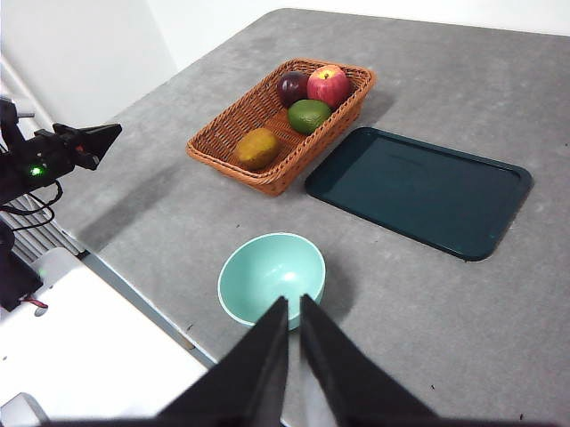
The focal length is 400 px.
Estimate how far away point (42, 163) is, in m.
0.501
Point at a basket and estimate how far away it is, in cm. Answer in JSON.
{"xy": [258, 108], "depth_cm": 69.9}
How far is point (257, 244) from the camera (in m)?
0.472
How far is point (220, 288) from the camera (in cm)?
43.1
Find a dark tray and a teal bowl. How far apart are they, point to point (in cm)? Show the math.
Dark tray: pixel (454, 200), depth ≈ 51.3 cm
Teal bowl: pixel (278, 264), depth ≈ 48.6 cm
Gap across the image ≈ 23.7 cm
Depth gap = 51.3 - 48.6 = 2.7 cm
Total distance = √(gap across the image² + depth gap²) = √(23.7² + 2.7²) = 23.9 cm
